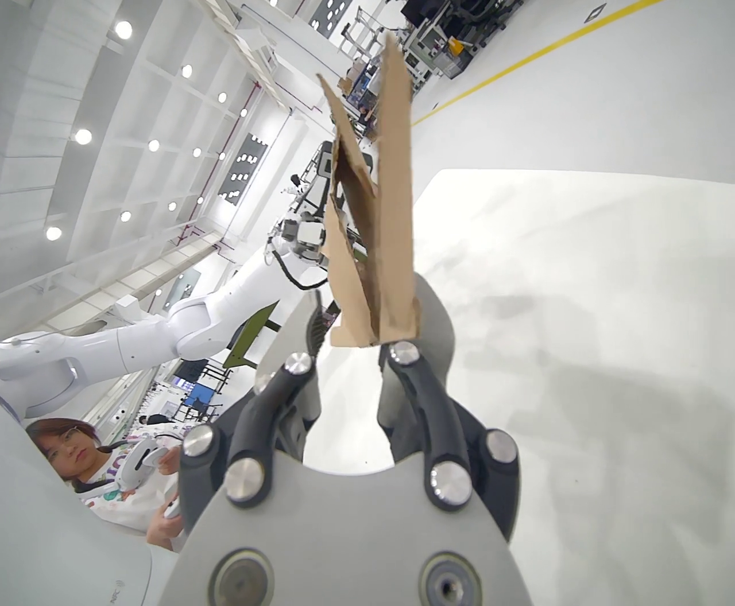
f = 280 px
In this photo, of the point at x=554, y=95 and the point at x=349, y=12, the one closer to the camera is the point at x=554, y=95.
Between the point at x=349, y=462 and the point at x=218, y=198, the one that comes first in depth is the point at x=349, y=462.
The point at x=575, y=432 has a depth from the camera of 0.168 m.
